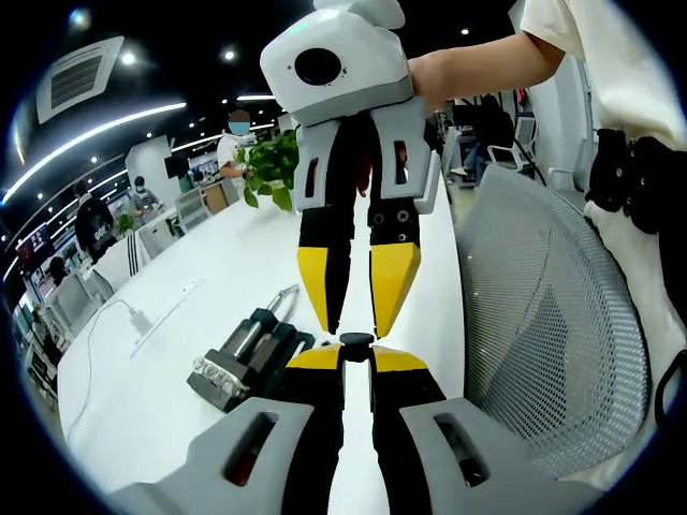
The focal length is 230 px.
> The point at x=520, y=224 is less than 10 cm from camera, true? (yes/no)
No
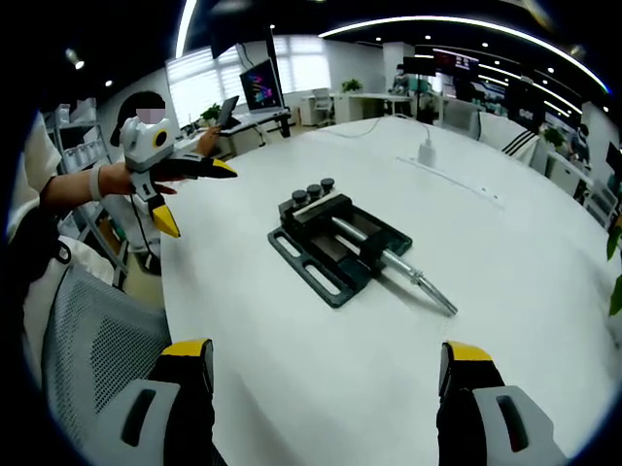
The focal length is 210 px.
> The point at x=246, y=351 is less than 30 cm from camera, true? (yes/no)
Yes
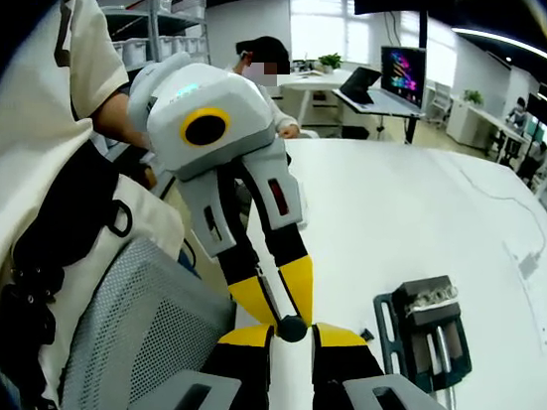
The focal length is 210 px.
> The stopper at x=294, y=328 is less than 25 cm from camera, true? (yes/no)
Yes
